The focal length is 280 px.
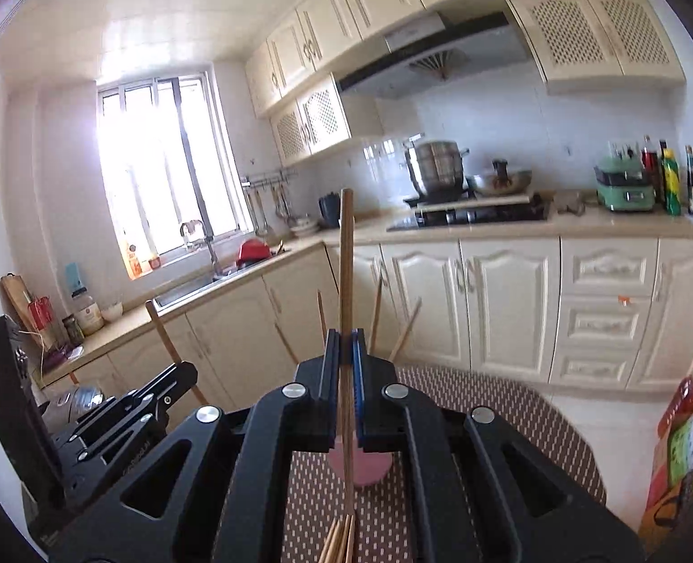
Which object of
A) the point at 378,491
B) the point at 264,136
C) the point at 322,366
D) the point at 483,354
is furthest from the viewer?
the point at 264,136

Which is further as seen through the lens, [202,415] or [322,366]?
[322,366]

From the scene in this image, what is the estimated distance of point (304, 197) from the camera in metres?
2.12

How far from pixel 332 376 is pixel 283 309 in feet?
4.51

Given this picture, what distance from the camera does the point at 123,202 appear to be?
1.28 metres

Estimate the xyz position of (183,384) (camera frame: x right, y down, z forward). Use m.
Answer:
(-0.111, 0.072, 0.157)

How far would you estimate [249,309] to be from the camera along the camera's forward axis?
1.29 meters

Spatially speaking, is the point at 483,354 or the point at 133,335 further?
the point at 483,354

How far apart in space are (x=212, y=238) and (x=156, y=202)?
1.636 ft

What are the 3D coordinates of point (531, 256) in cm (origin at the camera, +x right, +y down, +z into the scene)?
(65.5, -7.8, 82.2)

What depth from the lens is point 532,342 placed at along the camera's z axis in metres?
0.93

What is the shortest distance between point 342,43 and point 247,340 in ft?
5.28

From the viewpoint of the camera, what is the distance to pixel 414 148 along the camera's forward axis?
118.7 cm

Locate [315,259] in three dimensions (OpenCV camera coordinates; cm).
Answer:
(-17.5, -12.3, 155.6)

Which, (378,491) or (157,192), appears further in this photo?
(157,192)

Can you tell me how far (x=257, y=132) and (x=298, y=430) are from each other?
2.18 meters

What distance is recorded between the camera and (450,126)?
4.306 feet

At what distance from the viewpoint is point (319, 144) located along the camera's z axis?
1.65 m

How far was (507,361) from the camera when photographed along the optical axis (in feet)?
3.48

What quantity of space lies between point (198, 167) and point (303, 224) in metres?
0.88

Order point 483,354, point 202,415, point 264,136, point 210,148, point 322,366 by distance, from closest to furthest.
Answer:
point 202,415
point 322,366
point 483,354
point 210,148
point 264,136

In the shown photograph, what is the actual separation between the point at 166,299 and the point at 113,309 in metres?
0.38

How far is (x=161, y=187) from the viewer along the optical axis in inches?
57.37
